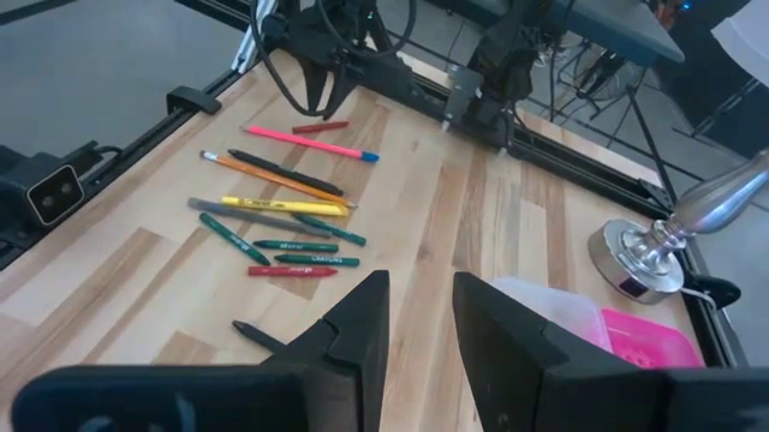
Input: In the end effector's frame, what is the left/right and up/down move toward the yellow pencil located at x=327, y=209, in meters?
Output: In the gripper frame, pointing the fingers straight at the yellow pencil located at x=327, y=209 calls for a shift of 0.078 m left and 0.091 m down.
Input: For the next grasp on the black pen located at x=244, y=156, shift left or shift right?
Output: To bring the tool in line with the black pen located at x=244, y=156, nudge it left.
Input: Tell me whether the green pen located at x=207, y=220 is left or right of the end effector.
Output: Relative to the end effector, the green pen located at x=207, y=220 falls on the left.
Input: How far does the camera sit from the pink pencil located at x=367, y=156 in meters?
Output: The depth at the pink pencil located at x=367, y=156 is 0.531 m.
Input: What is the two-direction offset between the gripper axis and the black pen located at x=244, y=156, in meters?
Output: The alignment correction needed for the black pen located at x=244, y=156 in the gripper's frame is 0.178 m left and 0.037 m down.
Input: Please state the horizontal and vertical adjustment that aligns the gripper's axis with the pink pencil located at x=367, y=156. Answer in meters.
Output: To line the gripper up with the pink pencil located at x=367, y=156 in its own frame, it should move 0.038 m left and 0.052 m down.
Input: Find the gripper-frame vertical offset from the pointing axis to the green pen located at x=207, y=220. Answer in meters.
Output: The up/down move of the end effector in its own frame that lines it up with the green pen located at x=207, y=220 is 0.083 m down.
